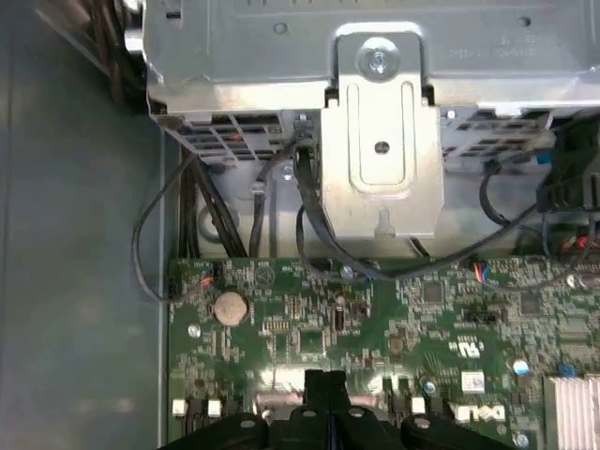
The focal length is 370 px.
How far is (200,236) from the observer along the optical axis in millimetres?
247

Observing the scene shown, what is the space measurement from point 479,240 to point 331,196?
0.138m

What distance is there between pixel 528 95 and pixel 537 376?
0.541 feet

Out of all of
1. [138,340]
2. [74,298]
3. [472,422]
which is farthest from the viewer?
[472,422]

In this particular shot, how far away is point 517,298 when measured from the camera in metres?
0.222

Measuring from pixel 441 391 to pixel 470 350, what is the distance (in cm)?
3.0

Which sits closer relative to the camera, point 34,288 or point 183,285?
point 34,288

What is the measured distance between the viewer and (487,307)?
0.222 metres

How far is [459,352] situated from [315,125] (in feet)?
0.525

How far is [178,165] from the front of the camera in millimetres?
234

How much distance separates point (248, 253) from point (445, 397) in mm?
148

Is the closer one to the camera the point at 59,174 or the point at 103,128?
the point at 59,174

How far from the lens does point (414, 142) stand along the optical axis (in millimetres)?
148

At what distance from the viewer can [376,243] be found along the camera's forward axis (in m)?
0.239

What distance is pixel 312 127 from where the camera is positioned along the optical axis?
170mm

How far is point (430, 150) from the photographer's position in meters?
0.147

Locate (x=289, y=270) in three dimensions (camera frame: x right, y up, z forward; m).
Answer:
(-0.005, -0.025, 0.228)

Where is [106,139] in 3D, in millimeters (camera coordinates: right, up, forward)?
(-86, 40, 166)

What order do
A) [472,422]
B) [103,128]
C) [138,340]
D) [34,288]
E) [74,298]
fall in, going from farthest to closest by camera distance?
[472,422]
[138,340]
[103,128]
[74,298]
[34,288]

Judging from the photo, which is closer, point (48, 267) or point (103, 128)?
point (48, 267)

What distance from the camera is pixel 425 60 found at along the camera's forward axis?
0.150 meters

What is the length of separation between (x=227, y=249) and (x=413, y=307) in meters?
0.121

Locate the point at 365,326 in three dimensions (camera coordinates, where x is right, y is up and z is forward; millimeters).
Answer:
(41, -59, 224)
